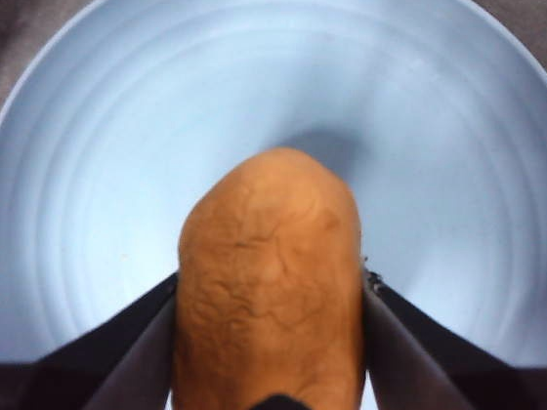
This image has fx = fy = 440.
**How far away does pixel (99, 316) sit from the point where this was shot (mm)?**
167 mm.

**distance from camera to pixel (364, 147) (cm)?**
15.3 cm.

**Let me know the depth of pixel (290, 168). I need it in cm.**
10.5 cm.

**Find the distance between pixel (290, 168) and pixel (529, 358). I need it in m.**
0.110 m.

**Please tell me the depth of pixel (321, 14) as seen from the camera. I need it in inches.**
5.6 in.

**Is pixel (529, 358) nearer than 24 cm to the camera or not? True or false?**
True.

